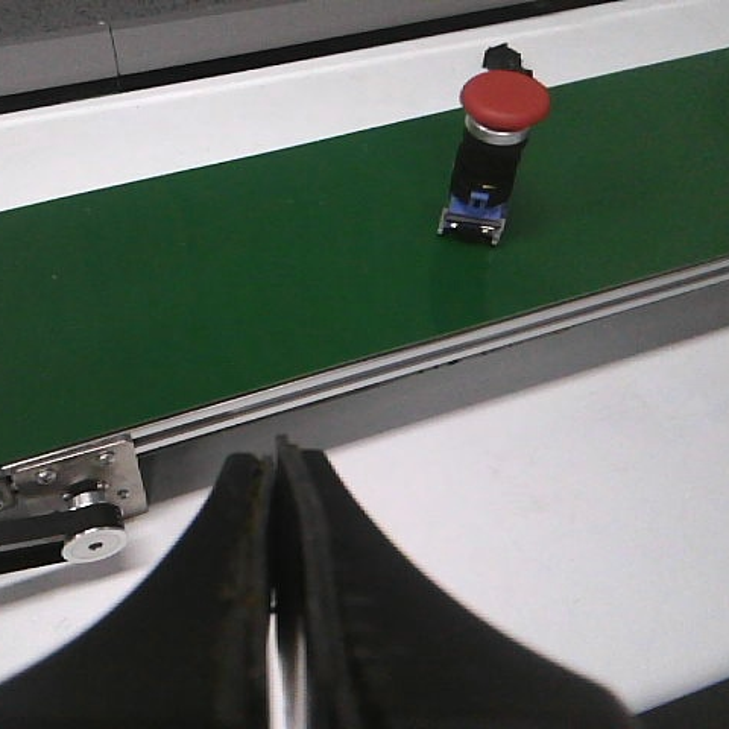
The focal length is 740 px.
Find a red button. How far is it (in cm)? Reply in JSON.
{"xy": [504, 99], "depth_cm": 31.1}
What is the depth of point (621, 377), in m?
0.403
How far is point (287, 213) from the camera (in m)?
0.387
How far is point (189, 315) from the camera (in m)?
0.346
